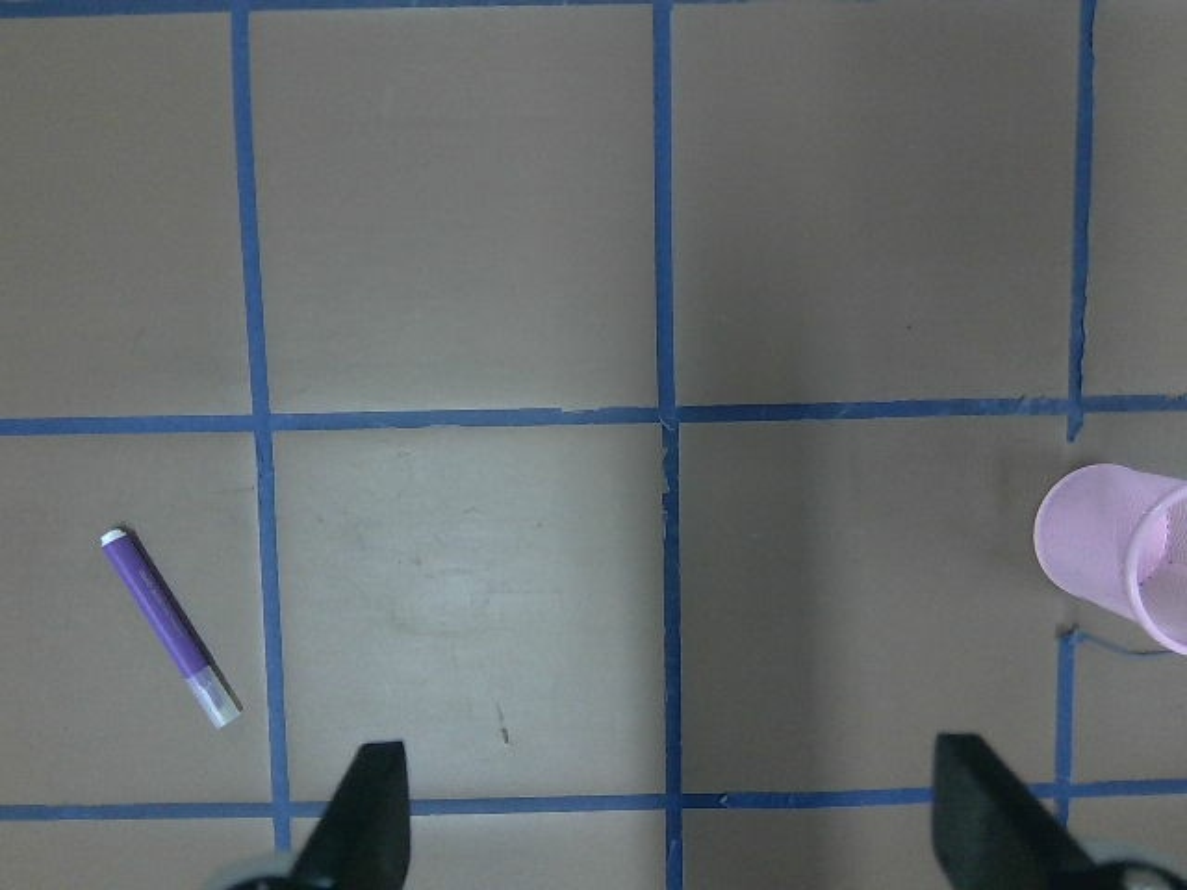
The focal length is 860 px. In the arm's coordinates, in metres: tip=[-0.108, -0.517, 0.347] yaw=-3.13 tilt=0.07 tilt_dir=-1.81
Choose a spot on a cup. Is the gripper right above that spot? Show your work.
Cup: pixel (1123, 559)
Going straight down, the gripper lands at: (614, 518)
Error right in the picture ≈ 0.246 m
Error up in the picture ≈ -0.015 m
Picture right, in the arm's axes = (cos(yaw), sin(yaw)) = (cos(-3.13), sin(-3.13)) = (-1.000, -0.012)
Picture up, in the arm's axes = (-sin(yaw), cos(yaw)) = (0.012, -1.000)
Move = error right · picture right + error up · picture up = 0.246 · (-1.000, -0.012) + (-0.015) · (0.012, -1.000) = (-0.246, 0.012) m
Goal = tip + move = (-0.108, -0.517) + (-0.246, 0.012) = (-0.354, -0.505) m
Length of the move = √((-0.246)² + 0.012²) = 0.246 m
Lined up (within 0.02 m)? 0.246 ≥ 0.02, so no
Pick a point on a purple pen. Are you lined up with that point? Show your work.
Purple pen: pixel (169, 625)
Going straight down, the gripper lands at: (614, 518)
Error right in the picture ≈ -0.267 m
Error up in the picture ≈ -0.058 m
Picture right, in the arm's axes = (cos(yaw), sin(yaw)) = (cos(-3.13), sin(-3.13)) = (-1.000, -0.012)
Picture up, in the arm's axes = (-sin(yaw), cos(yaw)) = (0.012, -1.000)
Move = error right · picture right + error up · picture up = -0.267 · (-1.000, -0.012) + (-0.058) · (0.012, -1.000) = (0.266, 0.061) m
Goal = tip + move = (-0.108, -0.517) + (0.266, 0.061) = (0.158, -0.456) m
Length of the move = √(0.266² + 0.061²) = 0.273 m
Lined up (within 0.02 m)? 0.273 ≥ 0.02, so no
